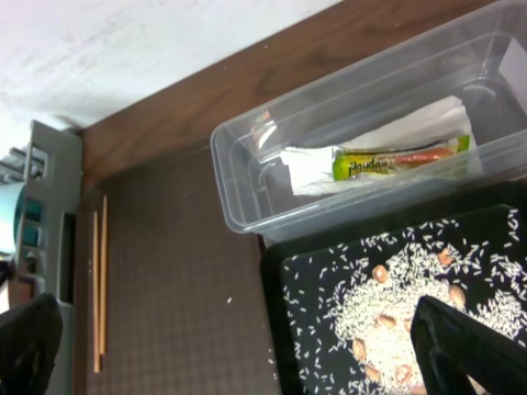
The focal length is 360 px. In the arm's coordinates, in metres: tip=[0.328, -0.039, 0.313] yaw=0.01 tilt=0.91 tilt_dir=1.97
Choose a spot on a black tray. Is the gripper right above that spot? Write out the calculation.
Black tray: pixel (514, 195)
Where the gripper would land: (369, 339)
Error right in the picture ≈ 0.149 m
Error up in the picture ≈ 0.128 m
Picture right, in the arm's axes = (cos(yaw), sin(yaw)) = (cos(0.01), sin(0.01)) = (1.000, 0.010)
Picture up, in the arm's axes = (-sin(yaw), cos(yaw)) = (-0.010, 1.000)
Move = error right * picture right + error up * picture up = 0.149 * (1.000, 0.010) + 0.128 * (-0.010, 1.000) = (0.148, 0.129) m
New position = tip + move = (0.328, -0.039) + (0.148, 0.129) = (0.476, 0.090) m
Length of the move = sqrt(0.148^2 + 0.129^2) = 0.196 m
Lined up (within 0.02 m)? 0.196 >= 0.02, so no
